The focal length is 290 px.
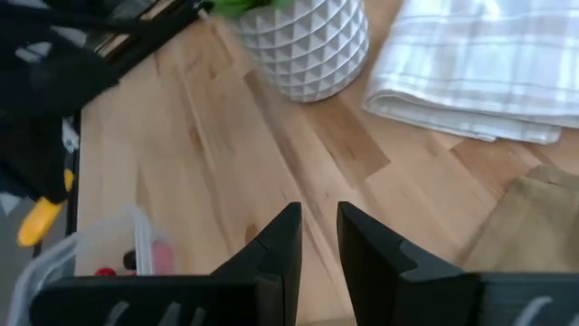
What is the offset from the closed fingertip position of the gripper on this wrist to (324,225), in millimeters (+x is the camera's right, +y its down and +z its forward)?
(16, 39, 162)

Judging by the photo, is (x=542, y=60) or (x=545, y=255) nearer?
(x=545, y=255)

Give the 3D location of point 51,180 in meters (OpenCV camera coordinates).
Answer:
(-0.178, 0.013, 0.213)

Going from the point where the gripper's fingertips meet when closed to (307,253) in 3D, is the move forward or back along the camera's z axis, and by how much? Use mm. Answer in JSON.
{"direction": "forward", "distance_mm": 157}

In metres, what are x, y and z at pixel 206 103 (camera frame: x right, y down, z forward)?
(-0.126, -0.085, 0.419)

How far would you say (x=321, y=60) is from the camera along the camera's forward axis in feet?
0.920

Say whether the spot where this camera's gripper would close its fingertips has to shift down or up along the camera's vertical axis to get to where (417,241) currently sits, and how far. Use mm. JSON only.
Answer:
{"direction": "down", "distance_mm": 44}

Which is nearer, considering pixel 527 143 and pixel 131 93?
pixel 527 143

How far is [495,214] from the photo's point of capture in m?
0.219

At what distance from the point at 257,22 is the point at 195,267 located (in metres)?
0.246

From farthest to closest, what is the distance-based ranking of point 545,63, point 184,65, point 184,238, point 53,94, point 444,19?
point 184,65
point 184,238
point 444,19
point 545,63
point 53,94

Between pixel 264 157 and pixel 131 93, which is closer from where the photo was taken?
pixel 264 157

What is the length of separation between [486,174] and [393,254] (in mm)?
212

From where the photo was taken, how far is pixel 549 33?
23.9 cm

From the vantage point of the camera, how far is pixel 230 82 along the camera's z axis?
0.418m

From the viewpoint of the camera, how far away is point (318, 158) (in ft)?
0.998

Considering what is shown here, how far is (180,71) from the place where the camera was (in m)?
0.485

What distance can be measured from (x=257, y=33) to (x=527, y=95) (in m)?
0.223

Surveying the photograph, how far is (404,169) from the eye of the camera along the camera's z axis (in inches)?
10.34

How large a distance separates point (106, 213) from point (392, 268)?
446mm

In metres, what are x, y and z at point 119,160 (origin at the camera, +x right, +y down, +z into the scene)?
(-0.267, -0.004, 0.446)

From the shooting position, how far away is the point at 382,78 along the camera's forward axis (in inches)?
10.97

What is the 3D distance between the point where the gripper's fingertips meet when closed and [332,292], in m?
0.162

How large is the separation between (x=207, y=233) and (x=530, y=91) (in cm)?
32.1

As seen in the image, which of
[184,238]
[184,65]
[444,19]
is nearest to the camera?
[444,19]

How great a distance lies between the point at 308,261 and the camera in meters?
0.263

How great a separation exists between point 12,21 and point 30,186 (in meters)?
0.108
